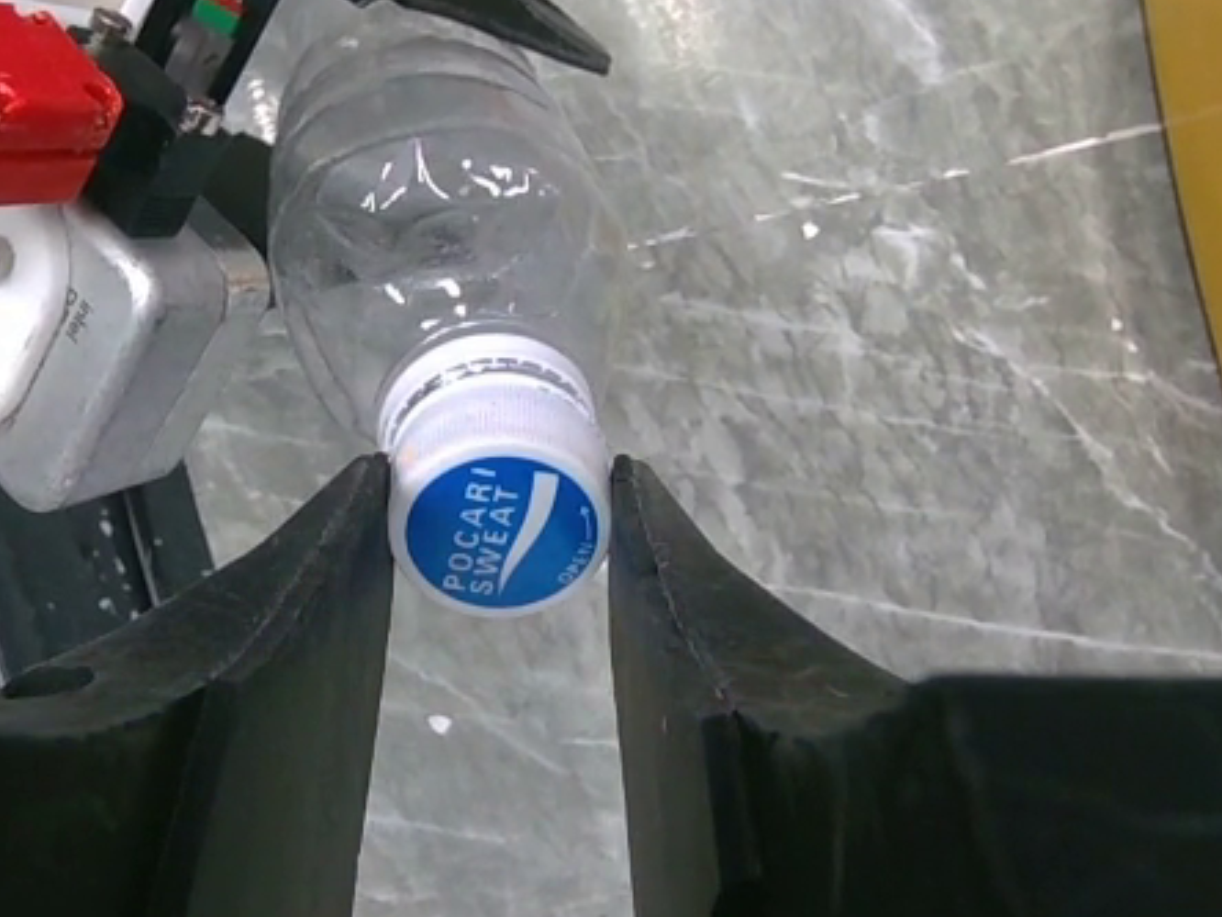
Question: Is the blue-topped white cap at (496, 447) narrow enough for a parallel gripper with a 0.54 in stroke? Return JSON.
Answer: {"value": false}

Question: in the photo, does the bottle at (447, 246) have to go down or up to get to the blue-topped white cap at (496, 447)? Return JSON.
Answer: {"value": "down"}

